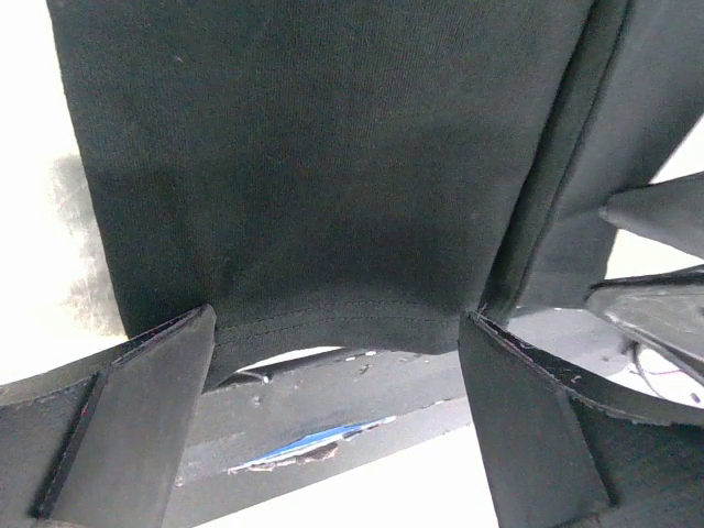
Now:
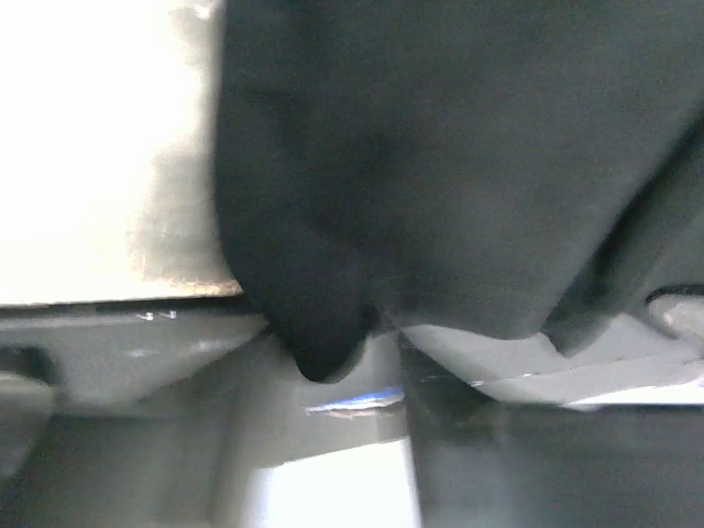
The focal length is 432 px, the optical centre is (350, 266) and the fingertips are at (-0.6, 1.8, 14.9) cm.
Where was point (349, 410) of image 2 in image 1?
[267, 464]
